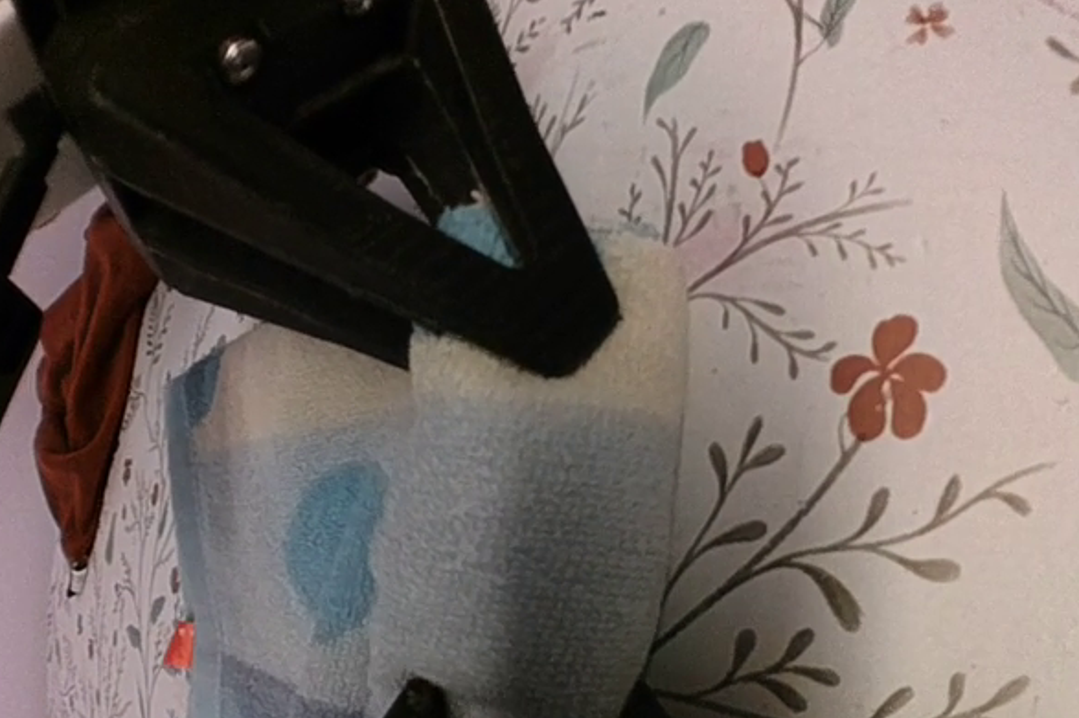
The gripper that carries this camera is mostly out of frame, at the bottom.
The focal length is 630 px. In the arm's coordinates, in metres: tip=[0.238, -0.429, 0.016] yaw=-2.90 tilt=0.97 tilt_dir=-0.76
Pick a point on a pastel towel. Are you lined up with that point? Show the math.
Pastel towel: pixel (484, 553)
Where the gripper would land if lowered straight down: (528, 704)
Offset right in the image ≈ 0.006 m (as if seen from straight overhead; perspective puts the point's pixel left of the landing spot)
Offset up in the image ≈ 0.024 m
Image right, in the arm's axes = (cos(yaw), sin(yaw)) = (cos(-2.90), sin(-2.90)) = (-0.971, -0.239)
Image up, in the arm's axes = (-sin(yaw), cos(yaw)) = (0.239, -0.971)
Move = offset right * image right + offset up * image up = 0.006 * (-0.971, -0.239) + 0.024 * (0.239, -0.971) = (0.000, -0.025) m
New position = tip + move = (0.238, -0.429) + (0.000, -0.025) = (0.238, -0.454) m
Distance to move = sqrt(0.000^2 + (-0.025)^2) = 0.025 m
Lined up (within 0.02 m)? 0.025 >= 0.02, so no
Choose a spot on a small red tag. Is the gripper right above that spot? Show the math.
Small red tag: pixel (177, 658)
Where the gripper would land if lowered straight down: (528, 704)
Offset right in the image ≈ -0.182 m
Offset up in the image ≈ -0.016 m (as if seen from straight overhead; perspective puts the point's pixel above the landing spot)
Image right, in the arm's axes = (cos(yaw), sin(yaw)) = (cos(-2.90), sin(-2.90)) = (-0.971, -0.239)
Image up, in the arm's axes = (-sin(yaw), cos(yaw)) = (0.239, -0.971)
Move = offset right * image right + offset up * image up = -0.182 * (-0.971, -0.239) + (-0.016) * (0.239, -0.971) = (0.173, 0.059) m
New position = tip + move = (0.238, -0.429) + (0.173, 0.059) = (0.411, -0.370) m
Distance to move = sqrt(0.173^2 + 0.059^2) = 0.183 m
Lined up (within 0.02 m)? 0.183 >= 0.02, so no
